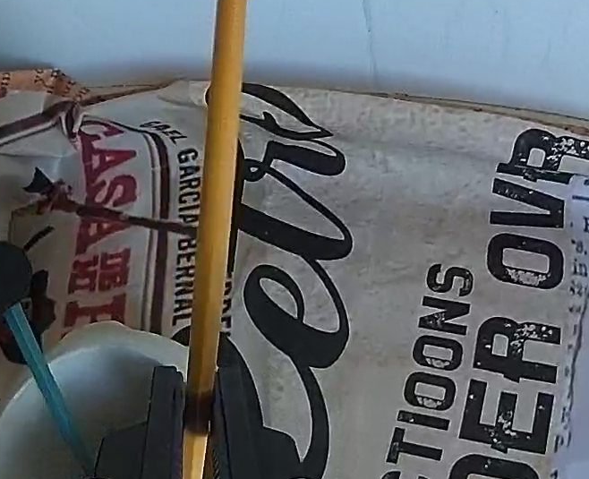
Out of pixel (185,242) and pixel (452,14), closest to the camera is pixel (452,14).
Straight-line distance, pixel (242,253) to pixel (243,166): 0.056 m.
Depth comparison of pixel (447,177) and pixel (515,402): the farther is pixel (447,177).
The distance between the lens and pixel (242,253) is 0.290 m.
